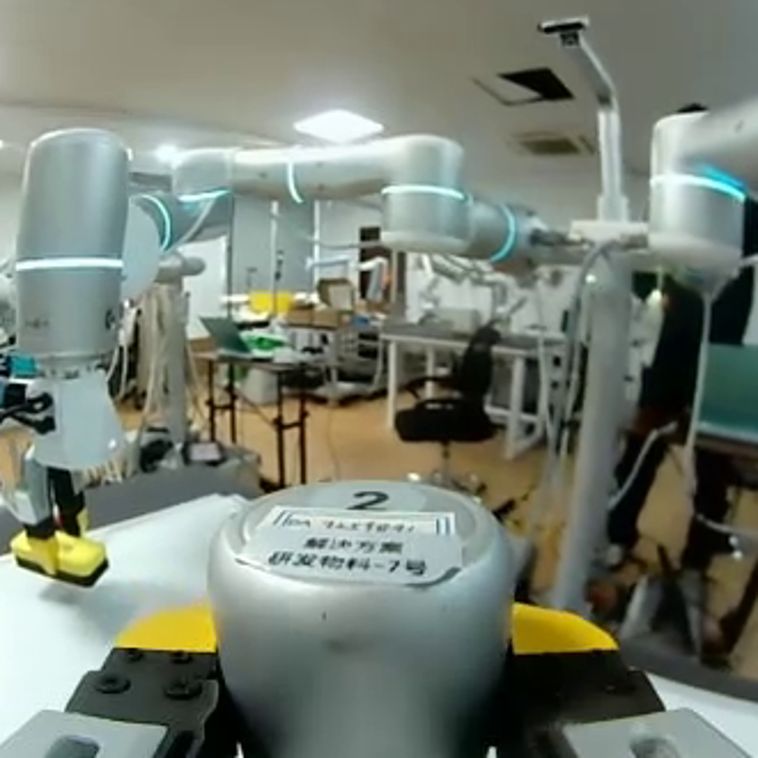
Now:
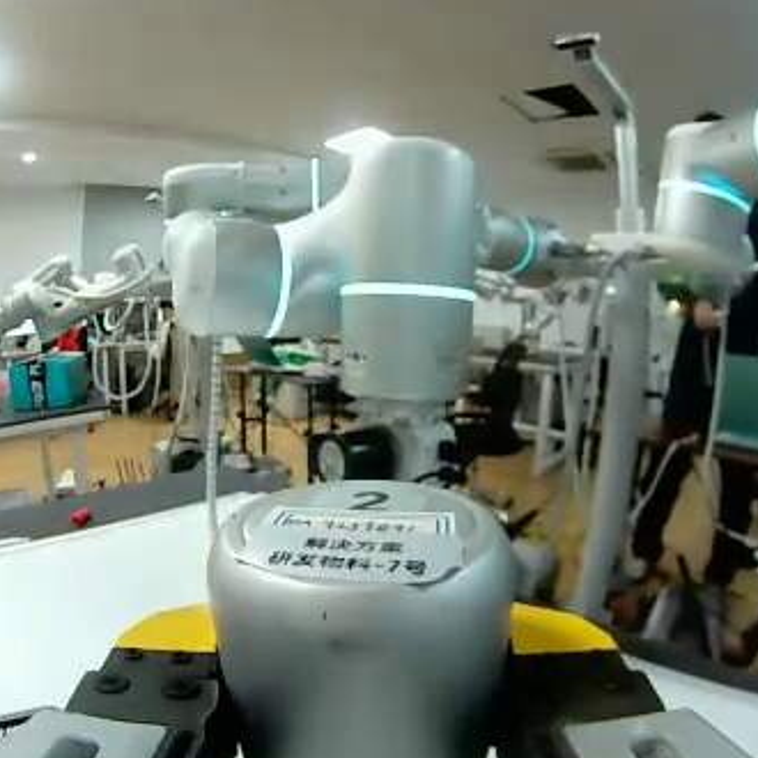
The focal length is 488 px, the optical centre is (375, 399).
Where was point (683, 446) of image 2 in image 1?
[662, 435]
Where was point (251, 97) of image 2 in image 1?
[220, 80]
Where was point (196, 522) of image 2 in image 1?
[169, 528]
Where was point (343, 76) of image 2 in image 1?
[314, 59]
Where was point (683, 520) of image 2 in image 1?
[659, 507]
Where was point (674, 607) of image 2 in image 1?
[655, 597]
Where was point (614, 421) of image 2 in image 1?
[594, 410]
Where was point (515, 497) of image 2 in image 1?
[488, 483]
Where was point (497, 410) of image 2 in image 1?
[468, 394]
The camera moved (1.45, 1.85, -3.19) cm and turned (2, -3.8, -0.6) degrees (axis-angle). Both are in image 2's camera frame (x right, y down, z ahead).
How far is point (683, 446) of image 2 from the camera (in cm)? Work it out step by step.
Match in image 1: (662, 435)
Lens distortion: too large to triangulate
Estimated depth ≈ 114.3 cm
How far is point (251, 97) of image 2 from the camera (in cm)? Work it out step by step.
Match in image 1: (220, 80)
Lens distortion: too large to triangulate
Estimated depth ≈ 297.9 cm
